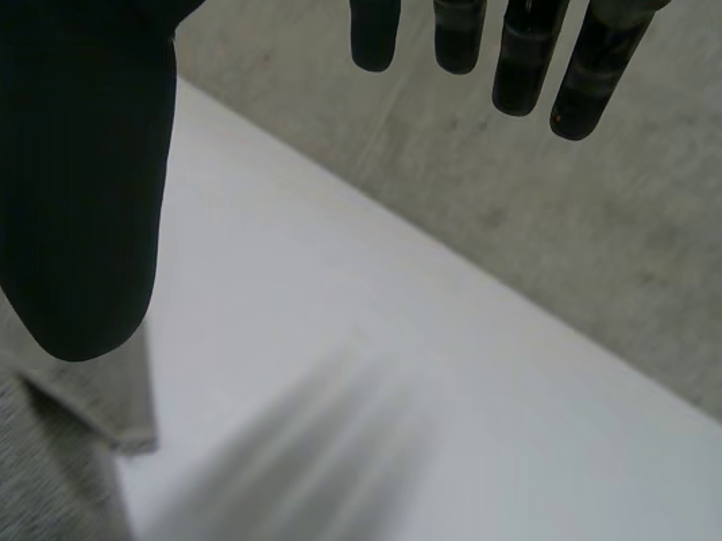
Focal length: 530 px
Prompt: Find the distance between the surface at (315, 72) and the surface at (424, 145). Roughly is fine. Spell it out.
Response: twenty centimetres

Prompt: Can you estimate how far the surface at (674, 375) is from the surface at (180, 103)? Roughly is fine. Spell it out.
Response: seventy-seven centimetres

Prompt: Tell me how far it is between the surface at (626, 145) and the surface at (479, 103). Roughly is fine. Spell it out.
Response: nineteen centimetres

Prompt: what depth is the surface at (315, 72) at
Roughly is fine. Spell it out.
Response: seventy-eight centimetres

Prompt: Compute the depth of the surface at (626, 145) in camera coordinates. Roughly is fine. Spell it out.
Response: sixty-four centimetres

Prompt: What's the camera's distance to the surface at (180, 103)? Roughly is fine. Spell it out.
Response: seventy-seven centimetres

